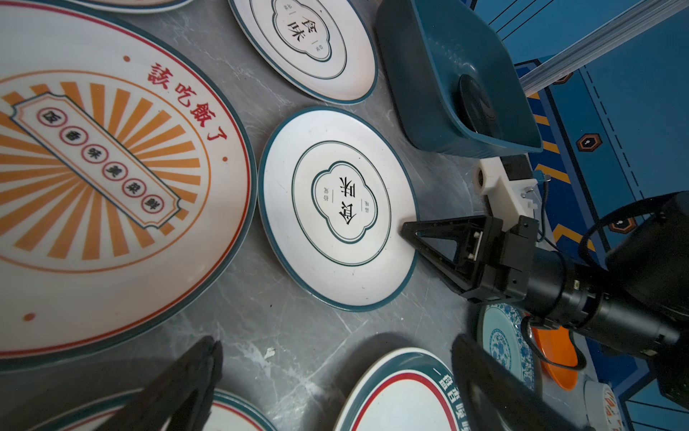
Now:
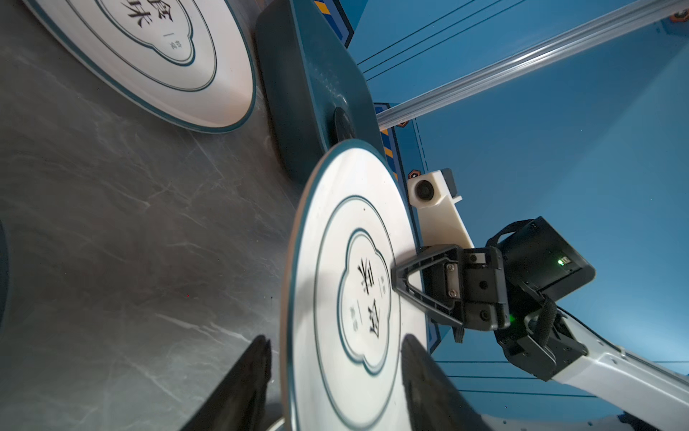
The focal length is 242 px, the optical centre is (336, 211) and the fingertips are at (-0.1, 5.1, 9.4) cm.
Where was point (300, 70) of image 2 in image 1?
[420, 46]
